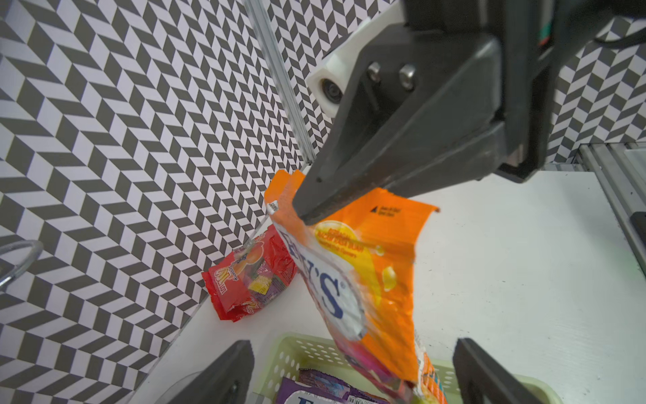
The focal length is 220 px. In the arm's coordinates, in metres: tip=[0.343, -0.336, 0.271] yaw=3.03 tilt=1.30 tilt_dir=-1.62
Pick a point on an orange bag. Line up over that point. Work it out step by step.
Orange bag: at (366, 279)
Where the gripper would land: below the picture
Gap right in the picture ≈ 0.016 m
Gap up in the picture ≈ 0.007 m
Picture right, in the arm's axes = (cos(yaw), sin(yaw)) = (cos(3.03), sin(3.03)) = (-0.994, 0.111)
Picture up, in the arm's axes = (-sin(yaw), cos(yaw)) = (-0.111, -0.994)
Move = gap right · picture right + gap up · picture up = 0.016 · (-0.994, 0.111) + 0.007 · (-0.111, -0.994) = (-0.017, -0.005) m
Target = tip + move = (0.343, -0.336) + (-0.017, -0.005) = (0.326, -0.341) m
Length of the move = √((-0.017)² + (-0.005)²) = 0.018 m
Lined up before moving (within 0.02 m)? 0.018 < 0.02, so yes
